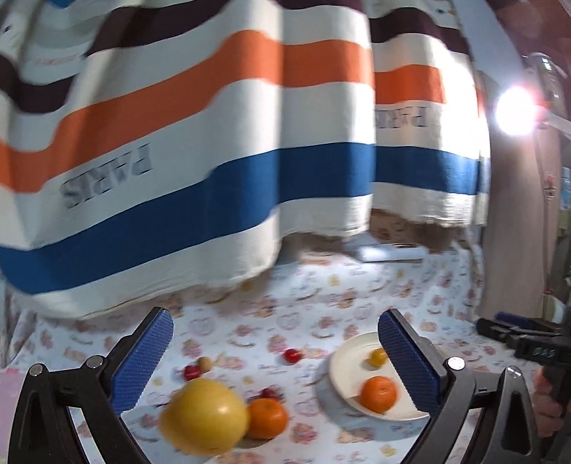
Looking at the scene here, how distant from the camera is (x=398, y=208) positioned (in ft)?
1.264

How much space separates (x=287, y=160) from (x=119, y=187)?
0.201 metres

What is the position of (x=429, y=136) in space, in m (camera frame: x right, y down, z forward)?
(0.222, -0.147, 0.311)

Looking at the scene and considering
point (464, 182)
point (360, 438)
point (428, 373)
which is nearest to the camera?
point (428, 373)

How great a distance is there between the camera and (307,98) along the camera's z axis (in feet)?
0.874

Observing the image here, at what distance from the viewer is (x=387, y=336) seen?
0.315 ft

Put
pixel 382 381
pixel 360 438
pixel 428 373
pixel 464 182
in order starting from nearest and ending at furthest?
1. pixel 428 373
2. pixel 360 438
3. pixel 382 381
4. pixel 464 182

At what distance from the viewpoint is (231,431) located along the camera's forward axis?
0.534 ft

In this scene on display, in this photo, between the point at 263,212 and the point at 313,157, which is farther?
the point at 313,157

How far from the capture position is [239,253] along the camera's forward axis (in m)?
0.225

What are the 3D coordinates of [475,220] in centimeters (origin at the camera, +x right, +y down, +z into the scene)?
(35.4, -2.4, 35.6)

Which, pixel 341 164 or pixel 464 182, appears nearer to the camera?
pixel 341 164

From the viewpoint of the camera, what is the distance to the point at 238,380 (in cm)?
29.8

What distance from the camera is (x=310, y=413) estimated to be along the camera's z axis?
244 millimetres

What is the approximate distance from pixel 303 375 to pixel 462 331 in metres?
0.394

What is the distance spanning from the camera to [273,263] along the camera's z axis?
359 mm

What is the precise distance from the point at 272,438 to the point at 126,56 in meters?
0.485

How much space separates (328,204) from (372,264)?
15.6 centimetres

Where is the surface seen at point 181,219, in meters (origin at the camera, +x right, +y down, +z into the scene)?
(-0.111, -0.014, 0.248)

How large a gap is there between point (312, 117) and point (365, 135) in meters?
0.067

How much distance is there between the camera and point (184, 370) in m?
0.284

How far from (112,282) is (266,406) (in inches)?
8.83

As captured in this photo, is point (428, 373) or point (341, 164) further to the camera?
point (341, 164)
